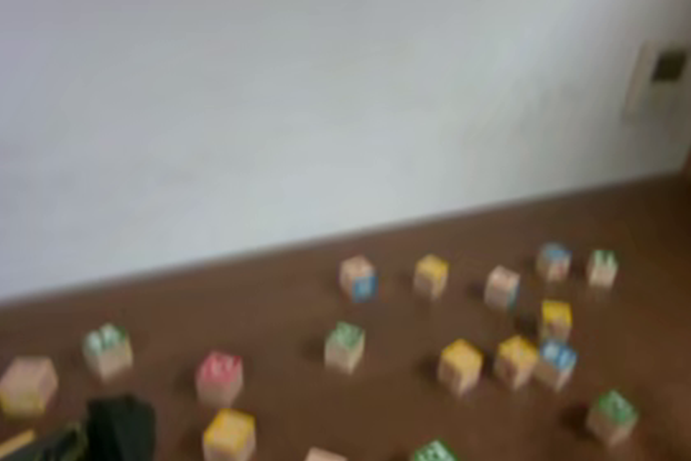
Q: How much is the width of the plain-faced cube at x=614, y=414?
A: Approx. 44 mm
